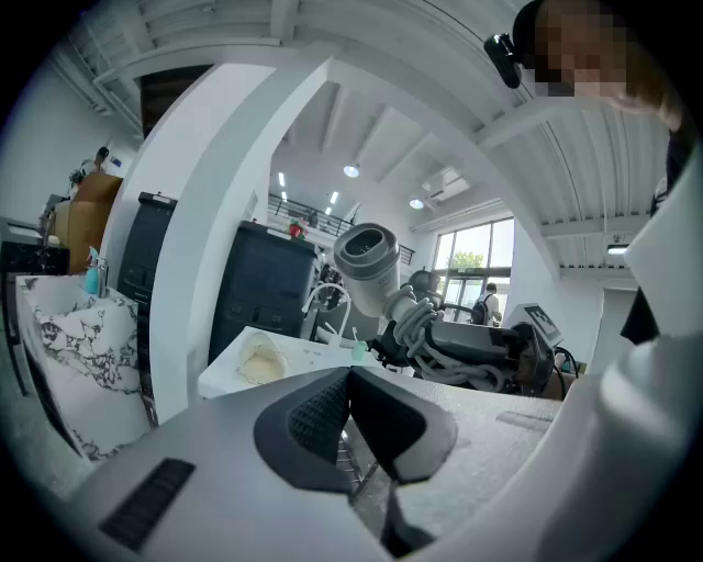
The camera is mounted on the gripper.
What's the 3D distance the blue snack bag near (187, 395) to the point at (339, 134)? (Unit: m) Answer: can't see any blue snack bag
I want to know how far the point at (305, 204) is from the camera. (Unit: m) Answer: 6.18 m
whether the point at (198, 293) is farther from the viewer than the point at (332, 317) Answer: nope
